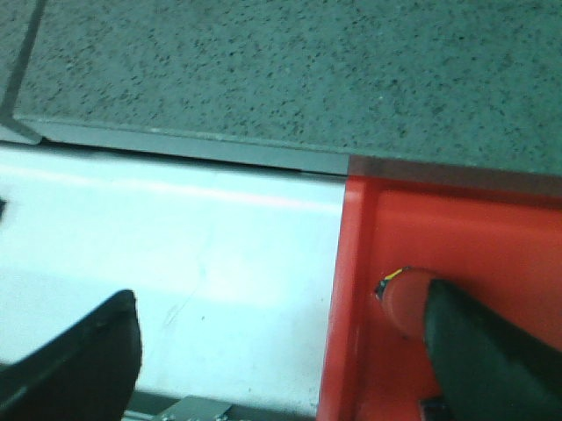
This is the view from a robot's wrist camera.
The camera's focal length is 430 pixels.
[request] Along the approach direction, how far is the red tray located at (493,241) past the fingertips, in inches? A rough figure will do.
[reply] 7 inches
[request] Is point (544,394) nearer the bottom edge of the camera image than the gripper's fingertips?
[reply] yes
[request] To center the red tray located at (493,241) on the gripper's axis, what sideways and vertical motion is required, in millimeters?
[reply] right: 145 millimeters, then down: 59 millimeters
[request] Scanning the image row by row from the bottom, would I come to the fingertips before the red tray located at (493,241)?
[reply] yes
